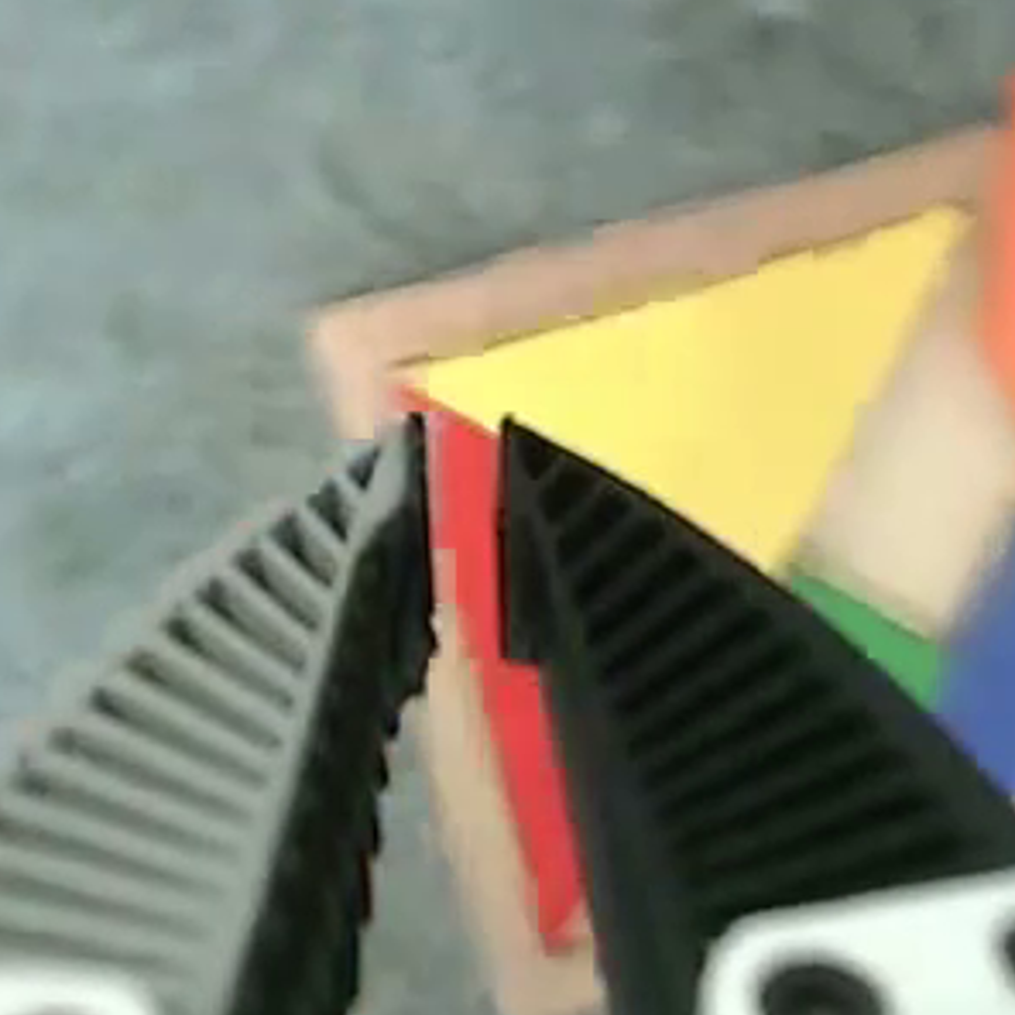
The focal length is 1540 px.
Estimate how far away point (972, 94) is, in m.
0.250
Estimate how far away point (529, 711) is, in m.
0.246
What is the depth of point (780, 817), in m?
0.090
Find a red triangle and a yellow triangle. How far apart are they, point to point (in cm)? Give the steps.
Red triangle: pixel (461, 447), depth ≈ 24.1 cm
Yellow triangle: pixel (718, 396), depth ≈ 24.9 cm
Gap in the image plane ≈ 4.2 cm
Depth gap = 24.9 − 24.1 = 0.8 cm
Distance = √(gap in the image plane² + depth gap²) = √(4.2² + 0.8²) = 4.3 cm
